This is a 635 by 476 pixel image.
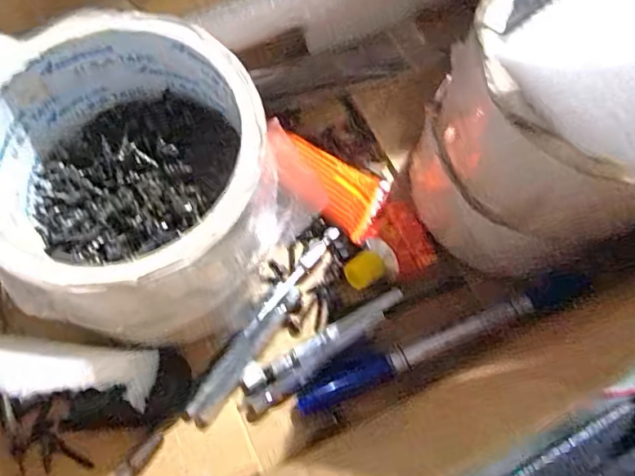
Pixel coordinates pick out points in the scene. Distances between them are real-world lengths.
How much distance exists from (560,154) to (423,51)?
0.460ft

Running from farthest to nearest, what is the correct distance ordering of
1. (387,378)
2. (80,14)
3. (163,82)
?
(387,378), (163,82), (80,14)

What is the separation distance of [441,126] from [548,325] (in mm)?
80

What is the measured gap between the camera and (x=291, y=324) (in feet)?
0.763

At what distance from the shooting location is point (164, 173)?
0.187 metres

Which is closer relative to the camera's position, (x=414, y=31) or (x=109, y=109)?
(x=109, y=109)

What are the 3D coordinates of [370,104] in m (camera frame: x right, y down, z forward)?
(0.026, -0.066, 0.263)

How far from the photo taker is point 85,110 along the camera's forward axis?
192mm

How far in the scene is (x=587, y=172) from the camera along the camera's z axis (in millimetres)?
144

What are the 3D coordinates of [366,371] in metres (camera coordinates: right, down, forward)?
(0.020, 0.055, 0.219)

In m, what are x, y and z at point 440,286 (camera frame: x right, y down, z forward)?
(0.051, 0.020, 0.225)

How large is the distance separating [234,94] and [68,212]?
0.072m

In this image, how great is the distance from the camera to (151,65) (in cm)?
18.2

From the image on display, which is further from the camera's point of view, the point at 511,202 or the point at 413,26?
the point at 413,26

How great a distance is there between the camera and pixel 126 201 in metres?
0.183

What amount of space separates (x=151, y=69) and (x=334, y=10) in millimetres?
102

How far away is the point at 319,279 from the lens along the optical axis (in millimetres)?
238

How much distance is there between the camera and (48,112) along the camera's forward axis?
181 mm

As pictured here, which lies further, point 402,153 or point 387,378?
point 402,153

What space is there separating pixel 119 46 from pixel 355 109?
122 mm

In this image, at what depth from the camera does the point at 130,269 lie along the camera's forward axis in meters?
0.141

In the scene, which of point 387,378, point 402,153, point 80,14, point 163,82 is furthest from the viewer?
point 402,153

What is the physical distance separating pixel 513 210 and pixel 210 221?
10.0 centimetres
